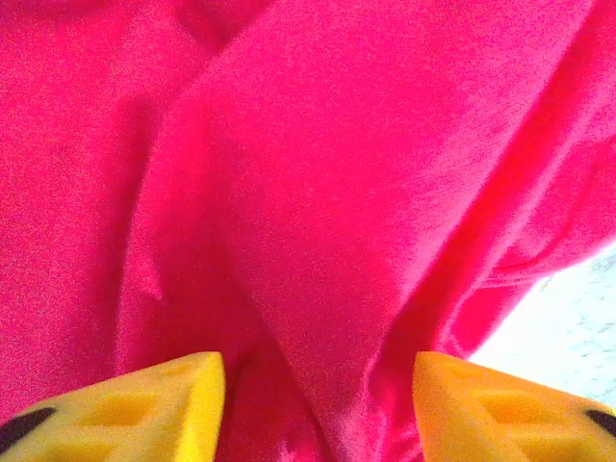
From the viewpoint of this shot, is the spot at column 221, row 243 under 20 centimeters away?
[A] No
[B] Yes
B
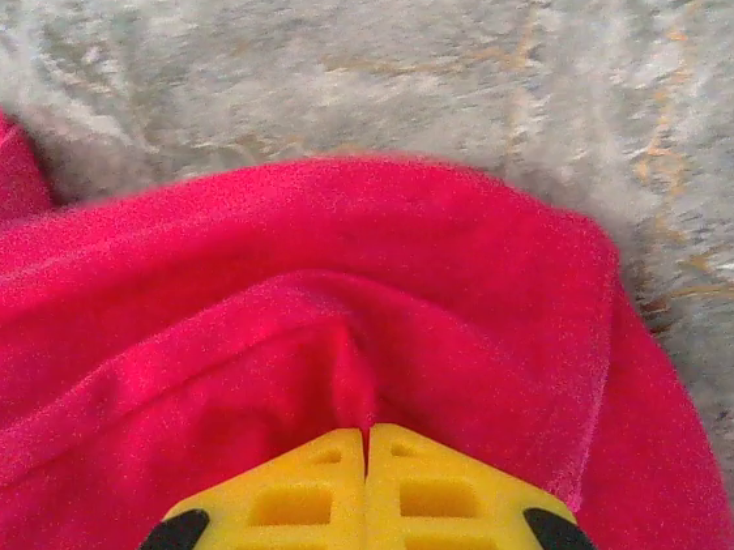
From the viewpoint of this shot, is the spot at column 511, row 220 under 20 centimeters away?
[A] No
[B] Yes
B
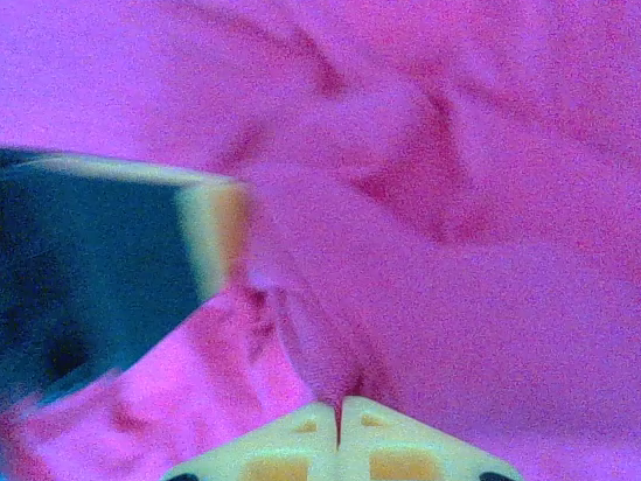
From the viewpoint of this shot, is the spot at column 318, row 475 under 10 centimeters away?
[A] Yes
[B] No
A
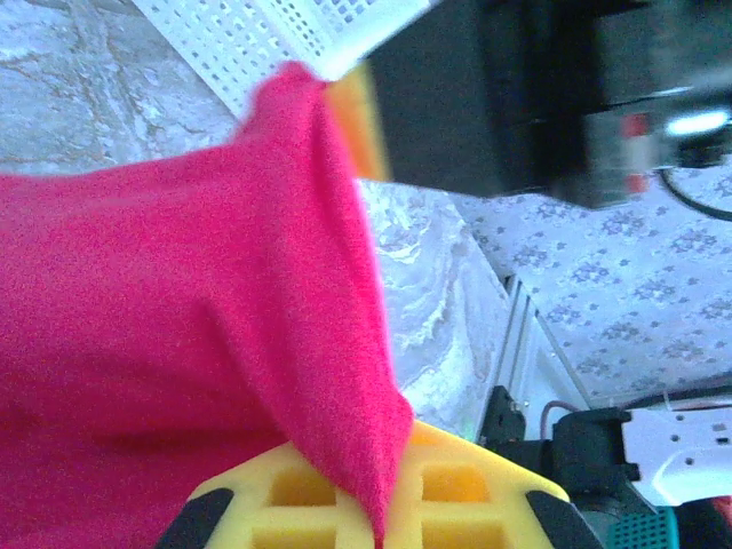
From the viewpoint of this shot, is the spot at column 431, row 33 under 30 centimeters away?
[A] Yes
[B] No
A
